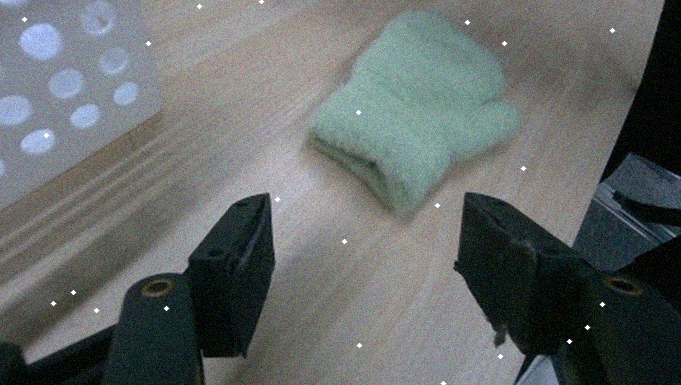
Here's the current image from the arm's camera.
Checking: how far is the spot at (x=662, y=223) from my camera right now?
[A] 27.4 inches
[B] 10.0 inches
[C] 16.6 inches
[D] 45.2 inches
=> D
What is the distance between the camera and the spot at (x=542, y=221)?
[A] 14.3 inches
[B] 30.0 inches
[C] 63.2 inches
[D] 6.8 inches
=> D
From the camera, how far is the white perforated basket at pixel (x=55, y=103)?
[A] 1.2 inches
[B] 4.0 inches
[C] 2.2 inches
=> B
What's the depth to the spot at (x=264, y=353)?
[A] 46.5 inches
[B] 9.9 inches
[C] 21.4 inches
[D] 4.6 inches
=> D
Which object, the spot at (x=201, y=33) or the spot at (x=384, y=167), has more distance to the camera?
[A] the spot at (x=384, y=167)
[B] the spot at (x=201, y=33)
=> B
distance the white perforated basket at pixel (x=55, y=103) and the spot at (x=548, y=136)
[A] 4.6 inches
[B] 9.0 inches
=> B
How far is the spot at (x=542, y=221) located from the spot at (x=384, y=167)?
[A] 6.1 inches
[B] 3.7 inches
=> B
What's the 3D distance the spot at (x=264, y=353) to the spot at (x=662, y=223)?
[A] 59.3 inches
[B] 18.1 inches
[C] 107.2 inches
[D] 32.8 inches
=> A
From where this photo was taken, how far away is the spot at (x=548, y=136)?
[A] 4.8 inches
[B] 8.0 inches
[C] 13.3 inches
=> B
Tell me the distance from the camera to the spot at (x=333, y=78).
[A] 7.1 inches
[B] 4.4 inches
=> A
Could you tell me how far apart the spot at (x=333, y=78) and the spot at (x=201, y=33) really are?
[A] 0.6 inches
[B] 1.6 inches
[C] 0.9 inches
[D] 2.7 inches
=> D
